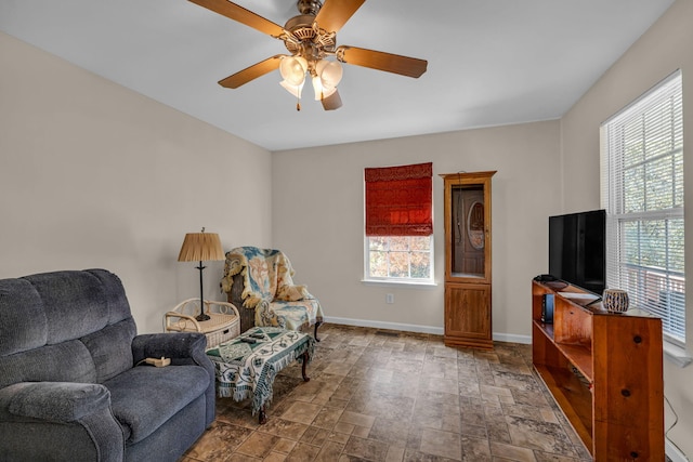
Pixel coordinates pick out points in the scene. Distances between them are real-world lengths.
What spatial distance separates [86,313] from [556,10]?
3262 mm

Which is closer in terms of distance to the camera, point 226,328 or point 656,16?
point 656,16

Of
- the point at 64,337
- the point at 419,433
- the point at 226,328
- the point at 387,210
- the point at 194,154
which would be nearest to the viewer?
the point at 64,337

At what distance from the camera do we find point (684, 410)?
167 cm

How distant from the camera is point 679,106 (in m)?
1.76

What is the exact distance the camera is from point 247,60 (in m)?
2.20

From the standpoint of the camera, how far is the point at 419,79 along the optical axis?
249 centimetres

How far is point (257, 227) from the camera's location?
4.35 meters

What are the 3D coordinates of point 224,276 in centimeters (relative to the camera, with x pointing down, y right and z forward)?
(51, -137, 340)

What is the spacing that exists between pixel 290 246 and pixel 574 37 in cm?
382

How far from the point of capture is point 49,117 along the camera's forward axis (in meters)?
2.13

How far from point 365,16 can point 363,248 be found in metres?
2.89

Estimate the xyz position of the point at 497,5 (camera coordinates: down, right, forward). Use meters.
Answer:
(-1.24, 0.83, 1.67)

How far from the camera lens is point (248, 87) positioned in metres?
2.60

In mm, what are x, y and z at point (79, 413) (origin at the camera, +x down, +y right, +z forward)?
(770, -1123, 1273)

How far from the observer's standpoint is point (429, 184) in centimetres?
387

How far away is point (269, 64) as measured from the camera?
1697 mm

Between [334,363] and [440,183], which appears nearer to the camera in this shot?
[334,363]

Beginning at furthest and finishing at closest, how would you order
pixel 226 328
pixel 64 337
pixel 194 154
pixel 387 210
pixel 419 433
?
1. pixel 387 210
2. pixel 194 154
3. pixel 226 328
4. pixel 419 433
5. pixel 64 337

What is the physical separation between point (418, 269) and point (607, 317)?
240cm

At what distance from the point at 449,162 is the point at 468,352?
88.4 inches

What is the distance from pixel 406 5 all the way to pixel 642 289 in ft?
7.93

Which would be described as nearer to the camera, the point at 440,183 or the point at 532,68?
the point at 532,68
